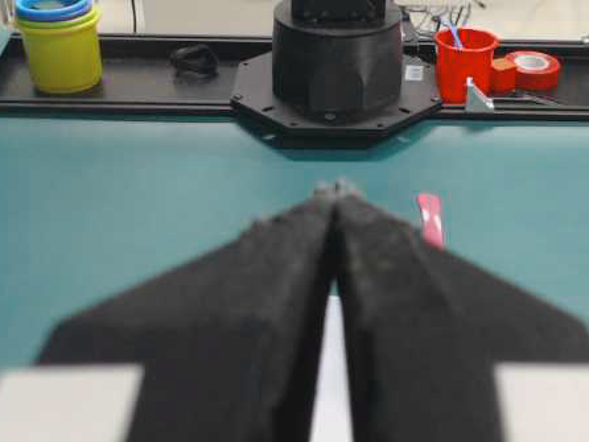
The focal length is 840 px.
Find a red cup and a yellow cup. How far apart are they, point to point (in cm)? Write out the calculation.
Red cup: pixel (465, 60), depth ≈ 83.8 cm
Yellow cup: pixel (57, 46), depth ≈ 82.4 cm
Gap across the image ≈ 40.3 cm
Depth gap = 83.8 - 82.4 = 1.4 cm
Distance = sqrt(gap across the image^2 + depth gap^2) = sqrt(40.3^2 + 1.4^2) = 40.3 cm
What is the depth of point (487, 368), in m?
0.064
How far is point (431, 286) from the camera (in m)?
0.077
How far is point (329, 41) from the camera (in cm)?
73.5
